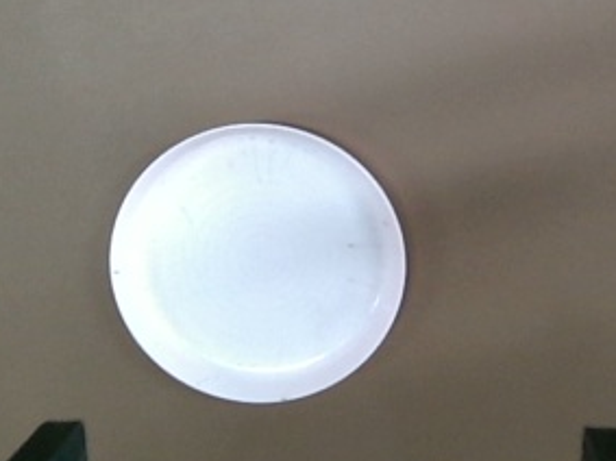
The camera depth at pixel (556,412) is 58 centimeters.
The camera depth at pixel (334,179) is 54 centimeters.
The camera depth at pixel (247,185) is 54 centimeters.
The camera depth at pixel (114,201) is 56 centimeters.
The camera depth at pixel (597,114) is 52 centimeters.
The camera depth at pixel (83,85) is 53 centimeters.
In this image, the depth of pixel (506,159) is roughly 53 centimeters.
